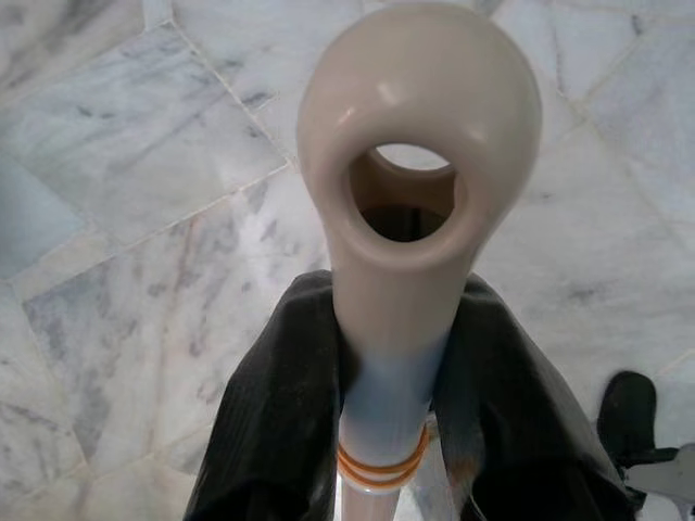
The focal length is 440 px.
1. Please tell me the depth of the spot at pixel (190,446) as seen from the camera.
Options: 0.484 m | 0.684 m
0.684 m
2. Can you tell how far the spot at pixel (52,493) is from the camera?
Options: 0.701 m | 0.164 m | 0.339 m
0.701 m
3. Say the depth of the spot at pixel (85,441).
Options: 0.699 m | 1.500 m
0.699 m
